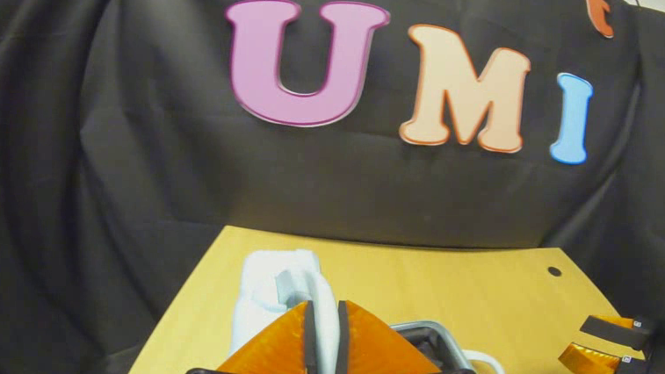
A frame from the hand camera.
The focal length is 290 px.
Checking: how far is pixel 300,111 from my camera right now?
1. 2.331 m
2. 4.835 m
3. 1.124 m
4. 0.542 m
4.
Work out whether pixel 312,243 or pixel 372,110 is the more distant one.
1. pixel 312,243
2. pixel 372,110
1.
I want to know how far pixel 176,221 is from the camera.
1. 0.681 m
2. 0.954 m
1.
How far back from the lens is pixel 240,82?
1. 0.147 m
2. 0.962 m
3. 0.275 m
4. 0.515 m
4.
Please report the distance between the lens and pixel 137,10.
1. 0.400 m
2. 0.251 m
1.
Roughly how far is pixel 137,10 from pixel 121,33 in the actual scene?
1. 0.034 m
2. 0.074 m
2.
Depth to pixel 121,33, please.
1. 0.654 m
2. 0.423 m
2.
